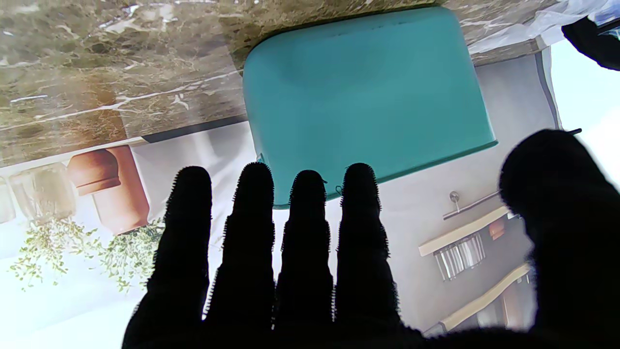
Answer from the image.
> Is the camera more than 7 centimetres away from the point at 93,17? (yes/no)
Yes.
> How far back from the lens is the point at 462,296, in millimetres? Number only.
713
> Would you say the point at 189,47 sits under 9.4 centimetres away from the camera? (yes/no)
No.
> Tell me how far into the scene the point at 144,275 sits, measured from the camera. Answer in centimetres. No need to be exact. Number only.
51
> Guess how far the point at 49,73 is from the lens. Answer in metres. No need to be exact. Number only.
0.19
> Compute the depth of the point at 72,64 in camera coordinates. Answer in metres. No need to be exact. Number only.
0.18
